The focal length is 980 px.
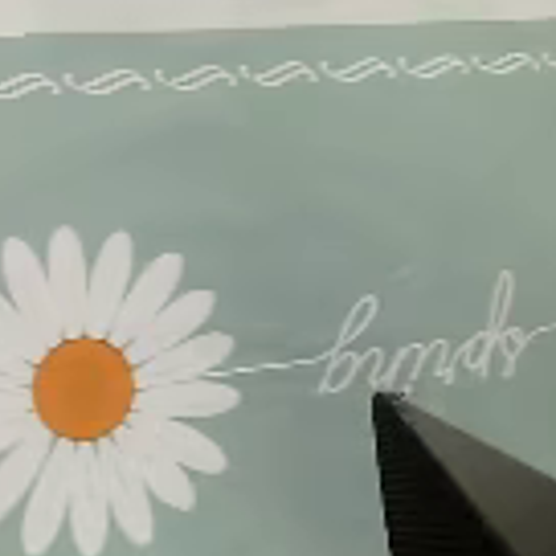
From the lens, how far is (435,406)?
1.329ft

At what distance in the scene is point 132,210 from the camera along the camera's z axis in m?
0.36

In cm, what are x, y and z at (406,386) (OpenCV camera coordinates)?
(5.1, 4.3, 40.0)

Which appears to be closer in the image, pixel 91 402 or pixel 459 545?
pixel 459 545

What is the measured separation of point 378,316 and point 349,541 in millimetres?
89

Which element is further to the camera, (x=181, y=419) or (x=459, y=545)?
(x=181, y=419)

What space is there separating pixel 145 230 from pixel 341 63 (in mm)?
107

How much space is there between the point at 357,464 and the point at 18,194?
168 millimetres

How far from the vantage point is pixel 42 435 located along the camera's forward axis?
0.34 m

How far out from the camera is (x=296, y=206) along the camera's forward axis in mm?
386

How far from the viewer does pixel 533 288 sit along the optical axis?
0.42m

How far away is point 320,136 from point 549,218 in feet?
0.36

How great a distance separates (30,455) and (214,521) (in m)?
0.07

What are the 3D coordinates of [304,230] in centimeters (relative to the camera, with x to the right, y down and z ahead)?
(1.0, -1.8, 38.7)

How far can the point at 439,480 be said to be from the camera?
9.9 cm

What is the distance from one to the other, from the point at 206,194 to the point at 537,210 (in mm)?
147

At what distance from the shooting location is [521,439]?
420mm

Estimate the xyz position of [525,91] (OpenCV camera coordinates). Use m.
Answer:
(0.105, -0.079, 0.428)

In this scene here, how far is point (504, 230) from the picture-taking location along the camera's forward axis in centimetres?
42.0

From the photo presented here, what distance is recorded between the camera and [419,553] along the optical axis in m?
0.11
